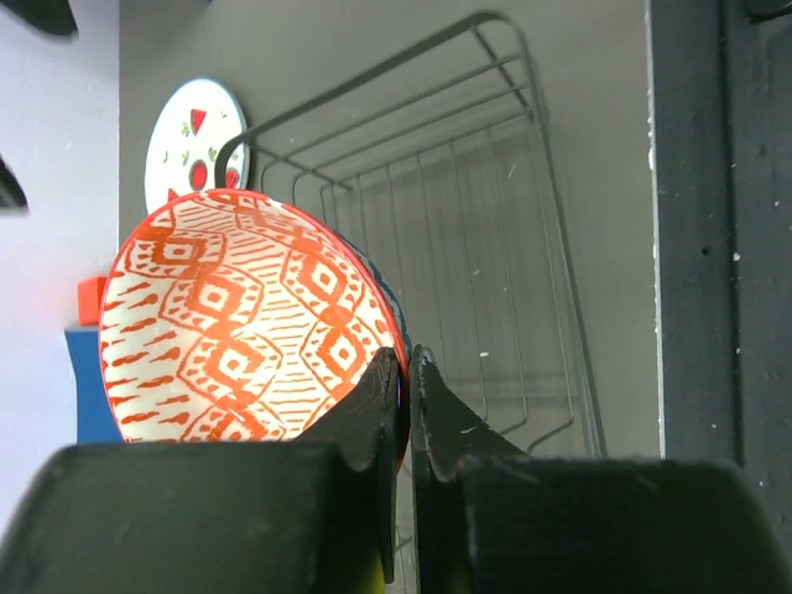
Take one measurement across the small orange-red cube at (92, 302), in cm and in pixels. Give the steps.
Physical size ≈ 6.1 cm
Edge pixels: (92, 277), (92, 324)
Size in the image = 324 - 277 = 47 px
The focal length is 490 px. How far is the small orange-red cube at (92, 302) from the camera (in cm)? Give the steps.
Distance from the camera = focal length · physical size / size in the image = 490 · 6.1 / 47 = 63.6 cm
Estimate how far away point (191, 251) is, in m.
0.171
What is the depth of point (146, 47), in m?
0.664
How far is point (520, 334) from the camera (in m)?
0.345
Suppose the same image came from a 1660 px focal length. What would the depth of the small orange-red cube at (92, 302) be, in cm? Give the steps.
Distance from the camera = focal length · physical size / size in the image = 1660 · 6.1 / 47 = 215.4 cm
